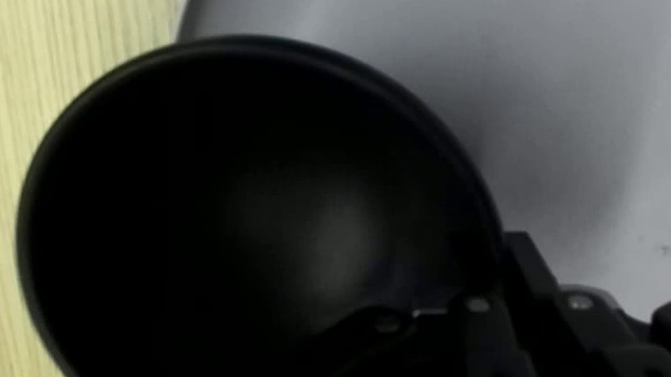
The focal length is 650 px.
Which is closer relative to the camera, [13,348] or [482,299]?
[482,299]

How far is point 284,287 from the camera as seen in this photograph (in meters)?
0.21

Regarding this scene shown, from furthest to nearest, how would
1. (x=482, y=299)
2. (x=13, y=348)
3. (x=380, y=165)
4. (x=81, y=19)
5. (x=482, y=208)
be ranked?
(x=13, y=348)
(x=81, y=19)
(x=380, y=165)
(x=482, y=208)
(x=482, y=299)

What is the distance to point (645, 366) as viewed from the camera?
0.305 feet

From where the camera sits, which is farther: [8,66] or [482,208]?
[8,66]

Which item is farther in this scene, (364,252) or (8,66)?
(8,66)

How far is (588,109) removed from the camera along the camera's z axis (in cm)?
20.2

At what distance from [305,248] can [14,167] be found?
0.430 ft

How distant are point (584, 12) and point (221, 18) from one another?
0.377ft

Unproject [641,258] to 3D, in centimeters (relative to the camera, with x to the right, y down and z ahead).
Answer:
(10.1, 2.3, 20.9)

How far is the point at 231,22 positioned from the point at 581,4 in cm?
11.1

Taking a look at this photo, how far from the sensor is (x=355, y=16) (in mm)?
213

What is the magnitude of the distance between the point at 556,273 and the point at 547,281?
0.302 feet

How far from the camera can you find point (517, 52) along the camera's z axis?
204 mm

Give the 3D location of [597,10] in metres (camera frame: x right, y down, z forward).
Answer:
(0.080, -0.054, 0.195)

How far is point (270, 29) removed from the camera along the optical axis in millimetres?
219

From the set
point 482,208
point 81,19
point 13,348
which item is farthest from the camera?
point 13,348

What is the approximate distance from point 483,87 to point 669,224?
0.07 meters

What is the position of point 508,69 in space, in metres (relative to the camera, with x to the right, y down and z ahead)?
(0.055, -0.038, 0.205)

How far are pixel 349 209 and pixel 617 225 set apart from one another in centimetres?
8.9

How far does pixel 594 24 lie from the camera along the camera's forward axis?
19.6cm

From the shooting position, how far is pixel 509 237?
0.510 ft

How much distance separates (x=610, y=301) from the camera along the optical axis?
123mm
